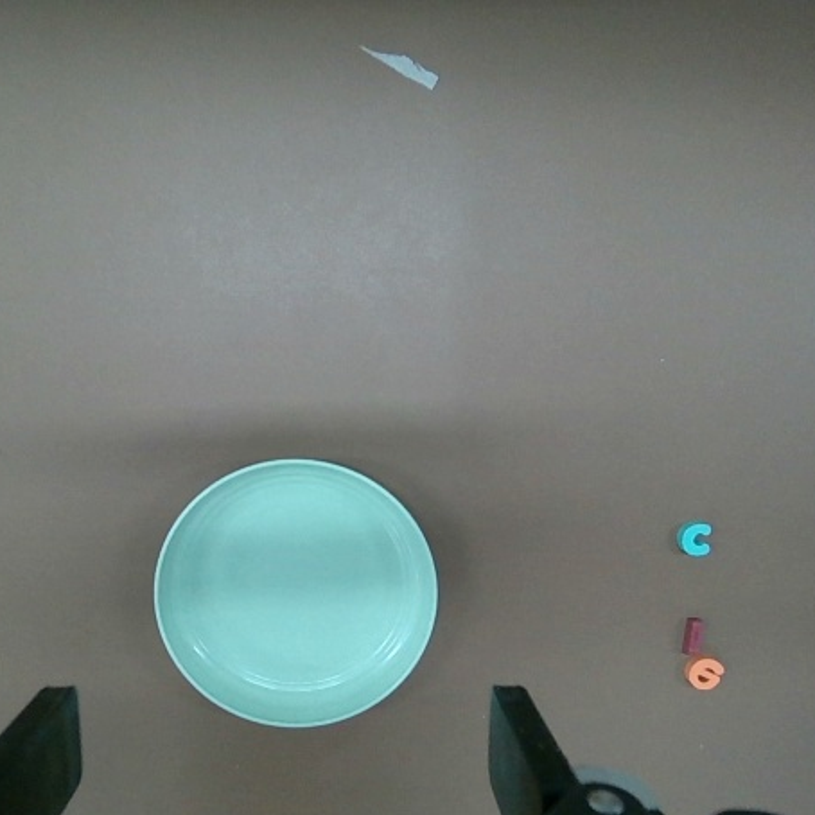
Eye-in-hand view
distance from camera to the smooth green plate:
50.6 centimeters
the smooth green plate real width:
19.6 centimeters
